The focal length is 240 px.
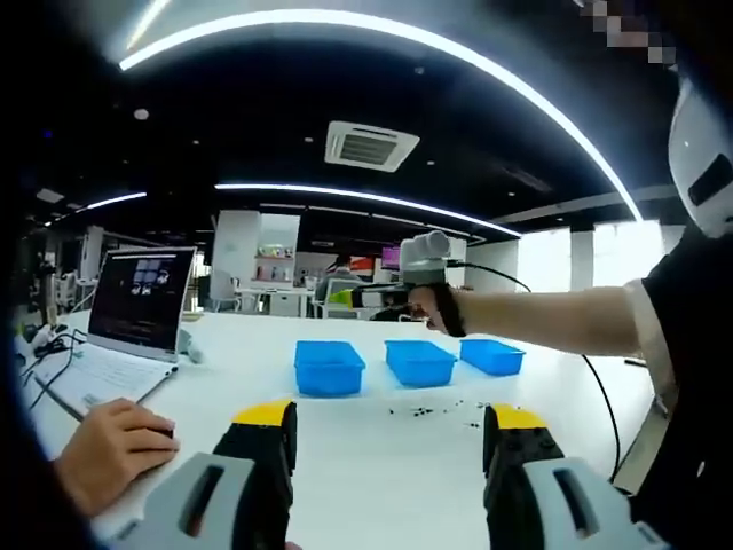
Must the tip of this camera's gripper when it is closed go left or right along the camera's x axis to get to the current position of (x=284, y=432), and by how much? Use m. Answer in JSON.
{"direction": "left", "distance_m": 0.038}

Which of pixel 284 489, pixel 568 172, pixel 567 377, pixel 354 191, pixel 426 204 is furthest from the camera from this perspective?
pixel 426 204

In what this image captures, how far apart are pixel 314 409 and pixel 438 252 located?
286 mm

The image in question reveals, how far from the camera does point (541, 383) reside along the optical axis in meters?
0.44

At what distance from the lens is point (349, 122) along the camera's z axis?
6.237 ft

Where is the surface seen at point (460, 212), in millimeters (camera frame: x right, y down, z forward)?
(1427, -1536, 4108)

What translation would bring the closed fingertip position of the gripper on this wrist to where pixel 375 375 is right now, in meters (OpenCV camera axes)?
(-0.015, 0.116, 0.365)

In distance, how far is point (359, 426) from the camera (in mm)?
290

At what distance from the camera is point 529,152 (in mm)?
2011

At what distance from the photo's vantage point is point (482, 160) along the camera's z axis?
2.44m

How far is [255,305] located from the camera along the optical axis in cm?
337.9

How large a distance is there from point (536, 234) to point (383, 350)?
4859 mm

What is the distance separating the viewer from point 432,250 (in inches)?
12.23

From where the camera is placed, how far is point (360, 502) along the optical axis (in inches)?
6.12

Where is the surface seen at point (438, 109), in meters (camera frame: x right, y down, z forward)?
(0.498, -1.706, 1.683)

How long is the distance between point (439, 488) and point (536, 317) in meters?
0.22

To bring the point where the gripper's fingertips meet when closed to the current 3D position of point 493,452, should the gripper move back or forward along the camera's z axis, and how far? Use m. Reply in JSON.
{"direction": "back", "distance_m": 0.046}

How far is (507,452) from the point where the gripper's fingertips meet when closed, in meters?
0.08

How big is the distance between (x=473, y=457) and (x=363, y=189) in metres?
3.96

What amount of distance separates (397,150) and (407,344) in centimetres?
241.0

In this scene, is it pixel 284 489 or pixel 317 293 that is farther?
pixel 317 293

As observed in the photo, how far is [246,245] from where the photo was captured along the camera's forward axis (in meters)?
4.17

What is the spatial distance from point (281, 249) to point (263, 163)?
155.5 cm

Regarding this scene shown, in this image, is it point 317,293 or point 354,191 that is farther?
point 354,191

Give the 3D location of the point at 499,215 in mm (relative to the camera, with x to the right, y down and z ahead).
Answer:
(2245, -1542, 4099)

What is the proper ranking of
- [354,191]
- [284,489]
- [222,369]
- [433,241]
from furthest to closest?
1. [354,191]
2. [222,369]
3. [433,241]
4. [284,489]

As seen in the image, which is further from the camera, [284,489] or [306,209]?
[306,209]
